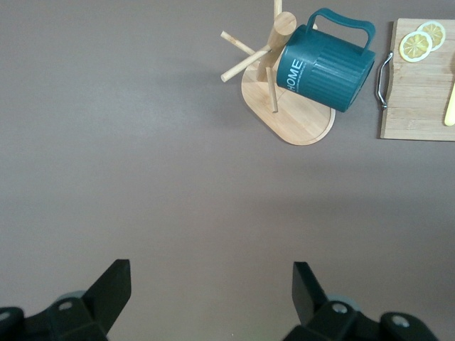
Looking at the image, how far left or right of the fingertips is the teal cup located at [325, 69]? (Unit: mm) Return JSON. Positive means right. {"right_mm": 124}
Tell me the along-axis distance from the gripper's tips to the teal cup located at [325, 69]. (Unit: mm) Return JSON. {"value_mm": 175}
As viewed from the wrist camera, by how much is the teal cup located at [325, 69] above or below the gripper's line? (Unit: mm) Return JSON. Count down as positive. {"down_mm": -171}
